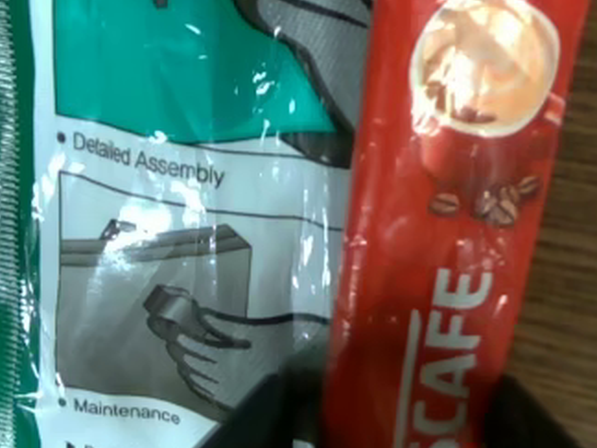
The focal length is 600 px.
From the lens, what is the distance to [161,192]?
3.64 inches

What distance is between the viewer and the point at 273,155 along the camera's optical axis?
0.09 meters

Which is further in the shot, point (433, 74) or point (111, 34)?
point (111, 34)

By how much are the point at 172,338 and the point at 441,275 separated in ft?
0.16

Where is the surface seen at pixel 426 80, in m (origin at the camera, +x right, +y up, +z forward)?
(0.015, 0.016, 0.066)

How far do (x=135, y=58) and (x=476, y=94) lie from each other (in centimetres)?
4.9

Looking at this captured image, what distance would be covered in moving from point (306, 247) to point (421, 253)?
20mm

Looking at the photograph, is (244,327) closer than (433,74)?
No

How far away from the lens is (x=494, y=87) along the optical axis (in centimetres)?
6.5

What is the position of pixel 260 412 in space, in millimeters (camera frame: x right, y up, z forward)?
(-4, -24, 81)

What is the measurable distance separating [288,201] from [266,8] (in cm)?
2.7

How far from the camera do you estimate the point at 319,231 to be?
3.40 inches

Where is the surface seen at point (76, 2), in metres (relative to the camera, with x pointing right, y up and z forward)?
(-0.031, 0.032, 0.088)

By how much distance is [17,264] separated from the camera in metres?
0.11

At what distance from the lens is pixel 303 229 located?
0.09 metres

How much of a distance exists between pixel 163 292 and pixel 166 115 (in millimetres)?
28

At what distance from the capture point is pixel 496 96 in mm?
65

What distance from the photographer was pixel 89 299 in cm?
10.5

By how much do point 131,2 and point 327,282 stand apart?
4.8cm

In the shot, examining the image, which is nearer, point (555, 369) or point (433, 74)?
point (433, 74)

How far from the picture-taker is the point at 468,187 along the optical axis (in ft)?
0.23
